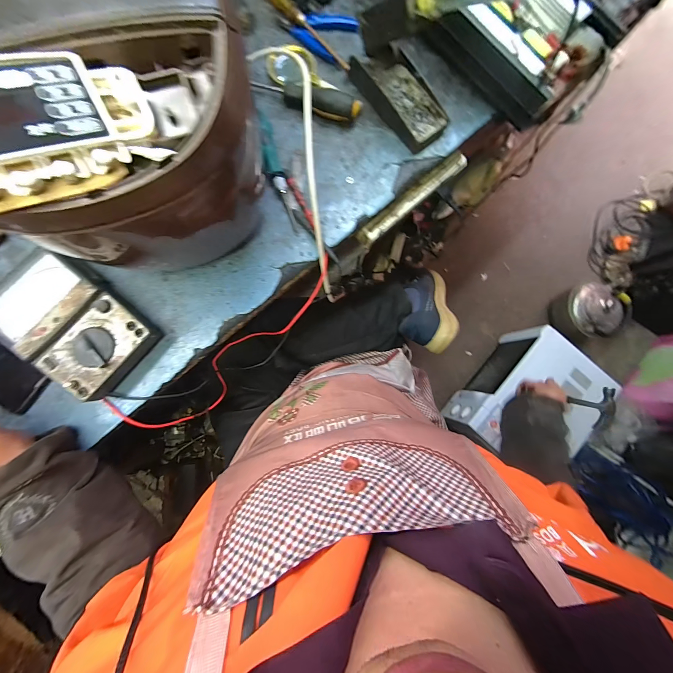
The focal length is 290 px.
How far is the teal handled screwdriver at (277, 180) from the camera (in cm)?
41.0
